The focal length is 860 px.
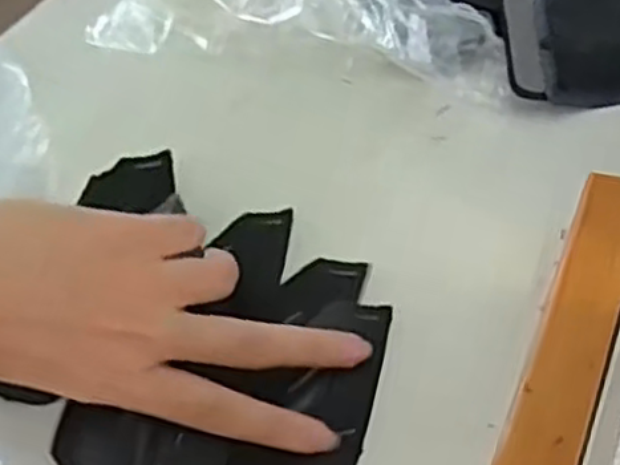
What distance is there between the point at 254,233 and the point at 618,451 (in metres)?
0.209

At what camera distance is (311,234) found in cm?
42.3

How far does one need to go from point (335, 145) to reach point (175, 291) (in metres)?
0.156

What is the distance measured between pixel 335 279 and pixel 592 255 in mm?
119

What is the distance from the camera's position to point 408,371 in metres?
0.356

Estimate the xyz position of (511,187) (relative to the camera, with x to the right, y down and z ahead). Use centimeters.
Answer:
(10.0, -2.2, 41.9)

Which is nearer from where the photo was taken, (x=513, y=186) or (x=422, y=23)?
(x=513, y=186)

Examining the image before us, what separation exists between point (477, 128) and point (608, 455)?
217 millimetres

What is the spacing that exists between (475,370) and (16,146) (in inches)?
10.72

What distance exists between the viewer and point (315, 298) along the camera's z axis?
0.392 metres

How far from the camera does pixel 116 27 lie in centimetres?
57.9

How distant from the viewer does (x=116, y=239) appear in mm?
310

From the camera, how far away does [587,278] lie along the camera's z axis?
33.8 cm

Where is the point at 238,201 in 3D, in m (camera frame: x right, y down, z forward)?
(-0.033, -0.015, 0.443)

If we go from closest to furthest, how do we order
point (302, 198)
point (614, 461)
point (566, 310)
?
point (614, 461), point (566, 310), point (302, 198)

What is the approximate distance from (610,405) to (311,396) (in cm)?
12.2

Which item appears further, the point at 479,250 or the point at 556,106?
the point at 556,106

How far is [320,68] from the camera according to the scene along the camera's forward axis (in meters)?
0.511

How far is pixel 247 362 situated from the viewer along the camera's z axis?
1.117 ft

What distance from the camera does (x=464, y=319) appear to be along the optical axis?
366 millimetres

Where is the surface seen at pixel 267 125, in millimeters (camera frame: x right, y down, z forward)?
(-21, -57, 485)

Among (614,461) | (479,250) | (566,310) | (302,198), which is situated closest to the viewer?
(614,461)
